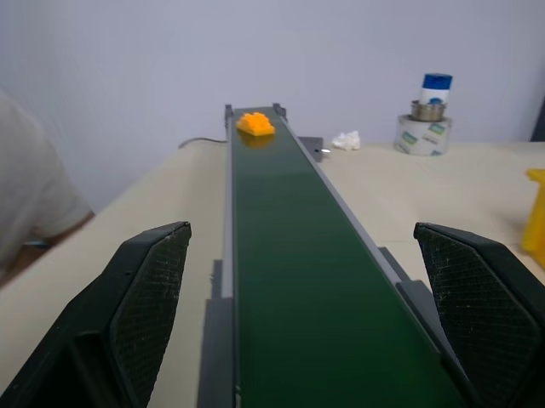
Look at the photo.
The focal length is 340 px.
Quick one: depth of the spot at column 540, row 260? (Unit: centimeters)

Depth: 30.0 cm.

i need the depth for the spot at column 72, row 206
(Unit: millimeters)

679 mm, roughly.

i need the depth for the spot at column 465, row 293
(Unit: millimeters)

I'd say 78 mm.

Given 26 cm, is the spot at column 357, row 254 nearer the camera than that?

yes

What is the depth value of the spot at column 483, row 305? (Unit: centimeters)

7.1 cm, roughly.

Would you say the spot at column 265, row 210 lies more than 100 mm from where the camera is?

yes

